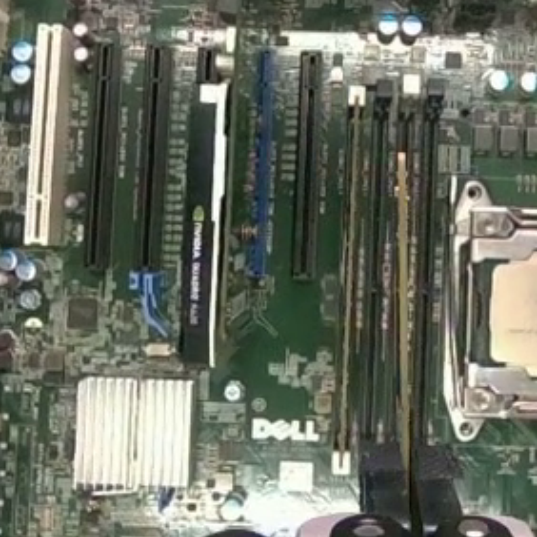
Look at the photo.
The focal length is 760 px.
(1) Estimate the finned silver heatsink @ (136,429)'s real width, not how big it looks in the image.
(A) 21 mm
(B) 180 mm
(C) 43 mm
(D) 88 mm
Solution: C
